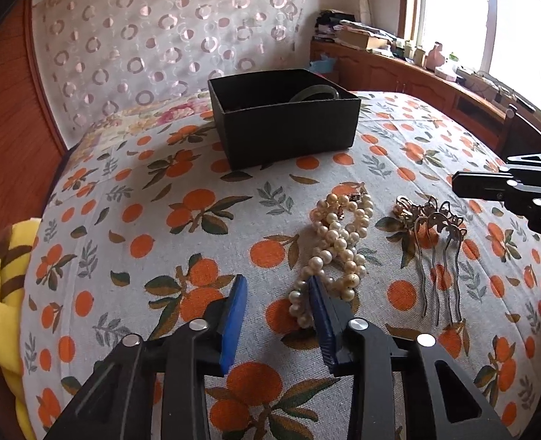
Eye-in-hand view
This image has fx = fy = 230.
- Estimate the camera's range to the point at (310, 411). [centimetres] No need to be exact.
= 8
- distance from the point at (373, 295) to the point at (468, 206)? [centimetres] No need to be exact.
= 16
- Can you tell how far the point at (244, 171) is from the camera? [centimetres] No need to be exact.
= 20
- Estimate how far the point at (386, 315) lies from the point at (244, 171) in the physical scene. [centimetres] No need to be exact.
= 16
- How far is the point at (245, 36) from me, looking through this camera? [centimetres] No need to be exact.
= 151
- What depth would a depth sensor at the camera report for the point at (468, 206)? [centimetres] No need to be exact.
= 17
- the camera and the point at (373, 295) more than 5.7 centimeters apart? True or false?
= True
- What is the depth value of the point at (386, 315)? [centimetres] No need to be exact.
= 11
